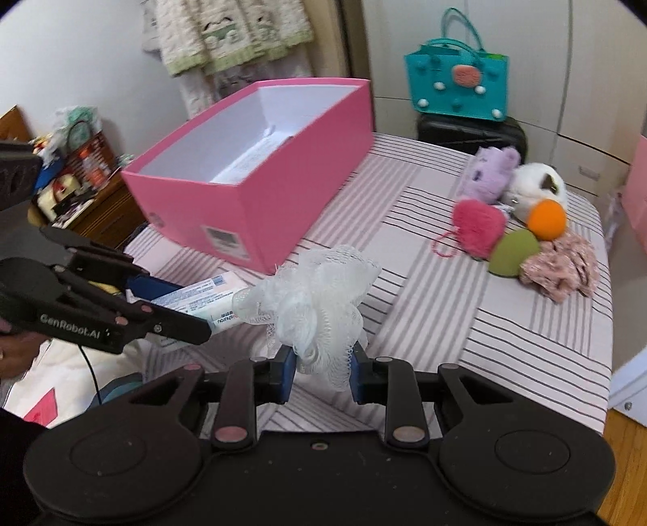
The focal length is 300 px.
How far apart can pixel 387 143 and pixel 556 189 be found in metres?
0.27

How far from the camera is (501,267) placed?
0.25 meters

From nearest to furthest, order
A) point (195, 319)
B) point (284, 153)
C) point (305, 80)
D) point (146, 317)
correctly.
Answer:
point (146, 317) < point (195, 319) < point (284, 153) < point (305, 80)

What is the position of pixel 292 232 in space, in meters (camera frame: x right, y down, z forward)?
(-0.027, -0.048, 0.302)

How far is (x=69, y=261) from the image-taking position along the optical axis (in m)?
0.15

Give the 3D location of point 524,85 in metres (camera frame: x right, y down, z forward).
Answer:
(0.674, -0.639, 0.656)

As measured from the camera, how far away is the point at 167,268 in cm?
33.0

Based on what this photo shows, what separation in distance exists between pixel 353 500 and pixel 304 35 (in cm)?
125.4

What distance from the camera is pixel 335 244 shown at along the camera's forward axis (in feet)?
1.03

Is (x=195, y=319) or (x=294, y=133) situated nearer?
(x=195, y=319)

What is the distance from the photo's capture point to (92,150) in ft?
2.87

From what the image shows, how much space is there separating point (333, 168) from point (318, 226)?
7.3 centimetres

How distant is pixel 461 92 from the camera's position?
67.4cm

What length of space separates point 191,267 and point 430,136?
0.79 m

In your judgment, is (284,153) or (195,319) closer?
(195,319)

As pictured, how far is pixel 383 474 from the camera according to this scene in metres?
0.05

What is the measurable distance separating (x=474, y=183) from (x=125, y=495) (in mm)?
361

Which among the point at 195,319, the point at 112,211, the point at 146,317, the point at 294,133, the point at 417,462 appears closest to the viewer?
the point at 417,462

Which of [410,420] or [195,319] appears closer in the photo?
[410,420]

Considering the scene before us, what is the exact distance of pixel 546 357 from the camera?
0.20 meters

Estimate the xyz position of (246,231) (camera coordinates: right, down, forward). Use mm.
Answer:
(-62, -41, 247)

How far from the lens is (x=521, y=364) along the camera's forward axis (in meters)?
0.20

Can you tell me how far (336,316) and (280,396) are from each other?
4.8cm
